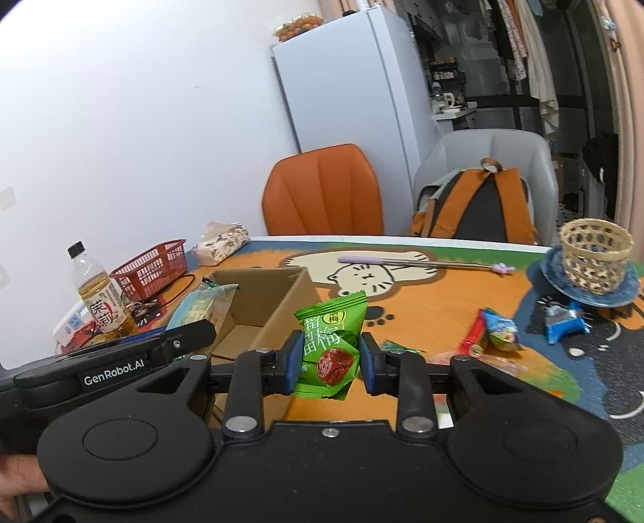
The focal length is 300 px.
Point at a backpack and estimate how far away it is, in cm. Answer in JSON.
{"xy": [479, 205], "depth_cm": 69.8}
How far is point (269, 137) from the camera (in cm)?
117.6
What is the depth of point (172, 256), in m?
0.696
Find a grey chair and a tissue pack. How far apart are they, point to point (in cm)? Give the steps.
Grey chair: pixel (463, 153), depth ≈ 82.2 cm
Tissue pack: pixel (221, 241), depth ≈ 73.1 cm
Gap in the image plane ≈ 74.6 cm
Depth gap = 82.2 - 73.1 = 9.1 cm
Straight-line distance = √(gap in the image plane² + depth gap²) = √(74.6² + 9.1²) = 75.2 cm
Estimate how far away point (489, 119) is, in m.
2.505
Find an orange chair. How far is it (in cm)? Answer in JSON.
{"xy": [322, 191], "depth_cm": 119.4}
